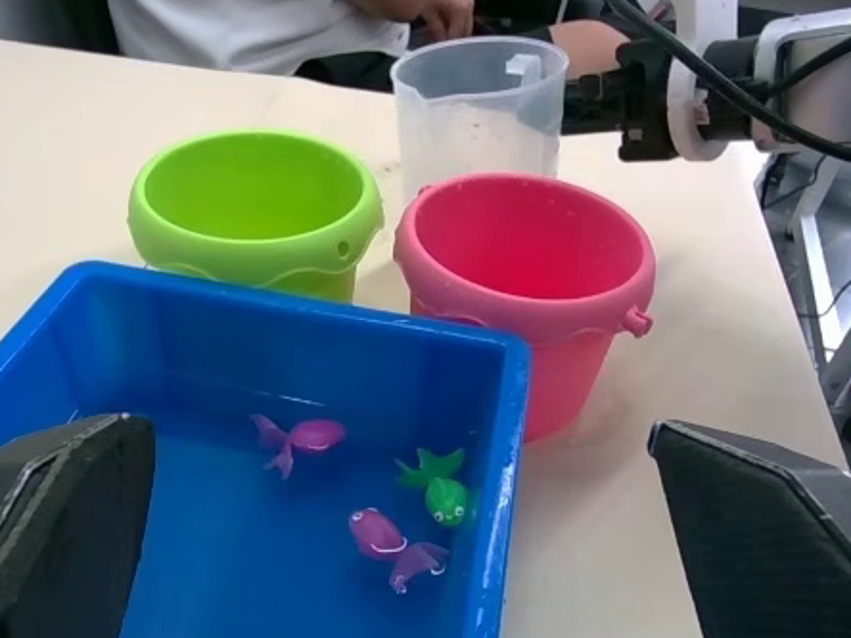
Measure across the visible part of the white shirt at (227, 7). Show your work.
True size ≈ 29.4 cm
Edge pixels: (110, 7), (355, 7)
Size in pixels = 355 - 110 = 245 px
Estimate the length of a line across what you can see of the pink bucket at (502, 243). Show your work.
True size ≈ 11.5 cm
Edge pixels: (447, 182), (605, 357)
Size in pixels = sqrt((605 - 447)^2 + (357 - 182)^2) = 236 px
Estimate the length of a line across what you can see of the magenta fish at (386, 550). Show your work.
True size ≈ 3.4 cm
Edge pixels: (351, 530), (424, 572)
Size in pixels = sqrt((424 - 351)^2 + (572 - 530)^2) = 84 px
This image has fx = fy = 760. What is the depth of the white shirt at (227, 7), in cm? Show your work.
Distance = focal length * true size / size in pixels = 760 * 29.4 / 245 = 91.2 cm
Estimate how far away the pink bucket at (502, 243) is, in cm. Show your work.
Distance = focal length * true size / size in pixels = 760 * 11.5 / 236 = 37.0 cm
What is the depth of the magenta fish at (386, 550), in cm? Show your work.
Distance = focal length * true size / size in pixels = 760 * 3.4 / 84 = 30.8 cm
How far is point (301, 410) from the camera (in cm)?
34.5
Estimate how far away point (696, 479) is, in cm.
9.2
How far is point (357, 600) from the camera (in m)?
0.291
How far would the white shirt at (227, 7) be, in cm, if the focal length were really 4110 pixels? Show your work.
Distance = focal length * true size / size in pixels = 4110 * 29.4 / 245 = 493.2 cm
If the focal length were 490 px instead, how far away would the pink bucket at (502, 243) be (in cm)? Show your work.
Distance = focal length * true size / size in pixels = 490 * 11.5 / 236 = 23.9 cm
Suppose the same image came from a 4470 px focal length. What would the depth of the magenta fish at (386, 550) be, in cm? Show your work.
Distance = focal length * true size / size in pixels = 4470 * 3.4 / 84 = 180.9 cm
